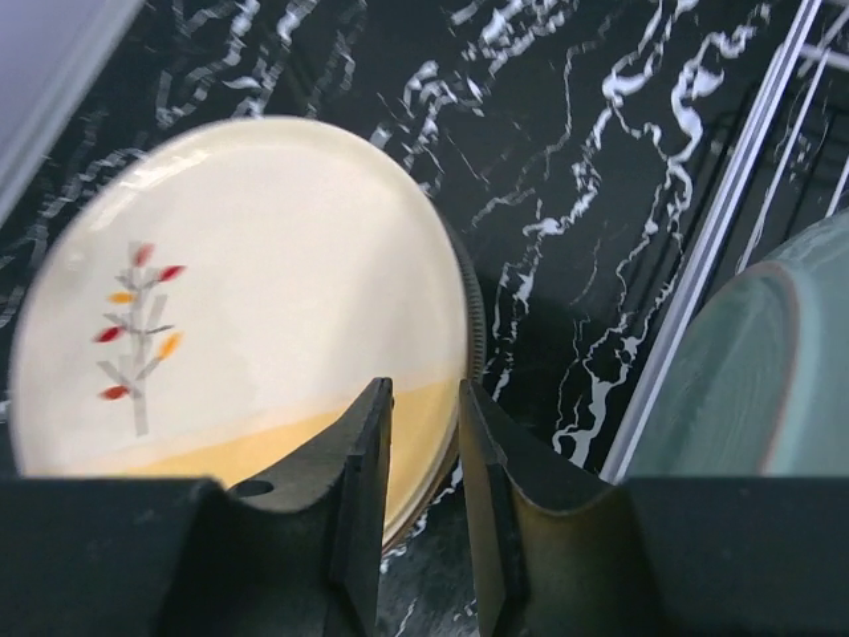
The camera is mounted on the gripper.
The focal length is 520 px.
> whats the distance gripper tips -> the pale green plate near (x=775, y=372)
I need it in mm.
Around 88 mm.
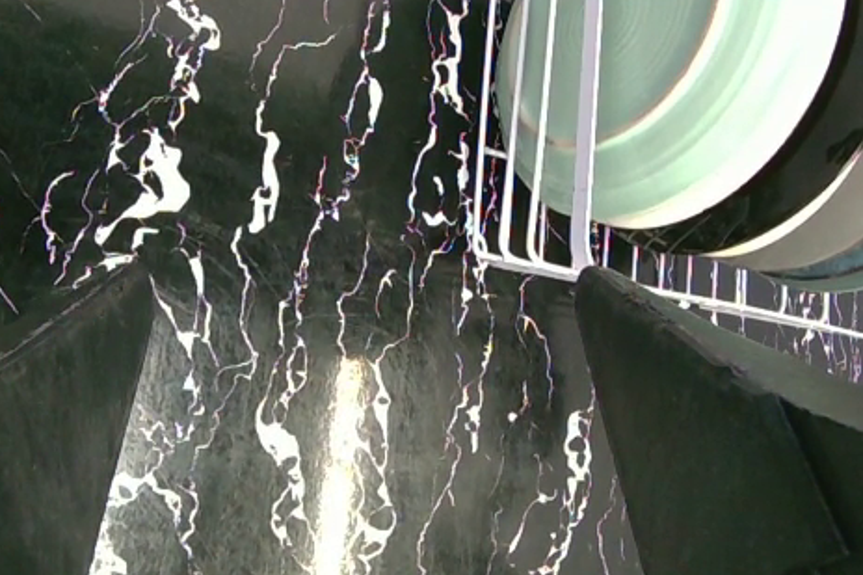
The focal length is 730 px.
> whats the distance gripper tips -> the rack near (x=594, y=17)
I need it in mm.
Around 244 mm.
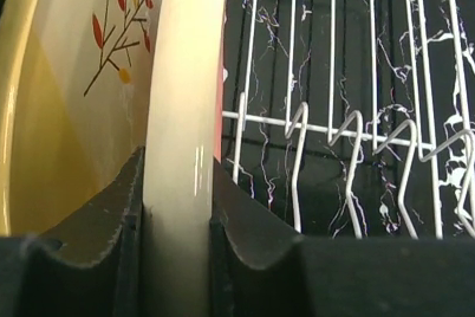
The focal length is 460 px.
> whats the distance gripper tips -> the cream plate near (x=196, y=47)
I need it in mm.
Around 59 mm.
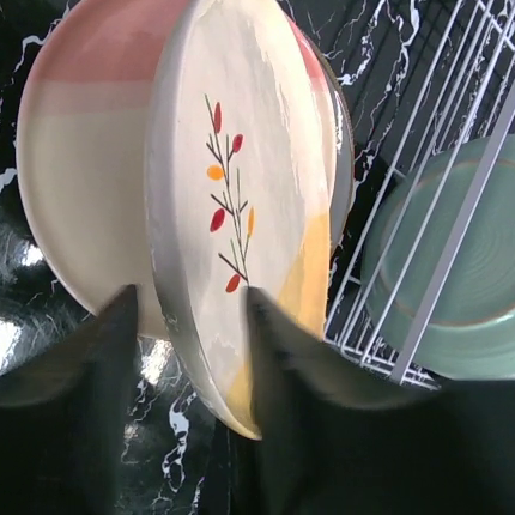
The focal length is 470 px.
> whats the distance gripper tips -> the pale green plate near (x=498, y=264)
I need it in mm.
Around 273 mm.
